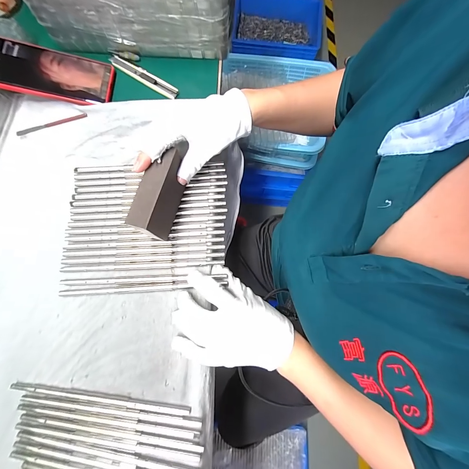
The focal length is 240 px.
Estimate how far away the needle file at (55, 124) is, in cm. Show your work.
Edges: (16, 134), (87, 115)
Real size across the line of sight ~ 11.1 cm
Size in the image = sqrt((87 - 16)**2 + (134 - 115)**2) = 73 px
Depth = focal length * real size / size in the image = 240 * 11.1 / 73 = 36.5 cm
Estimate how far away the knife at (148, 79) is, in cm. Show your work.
Edges: (110, 57), (177, 96)
Real size across the line of sight ~ 12.2 cm
Size in the image = sqrt((177 - 110)**2 + (96 - 57)**2) = 78 px
Depth = focal length * real size / size in the image = 240 * 12.2 / 78 = 37.5 cm
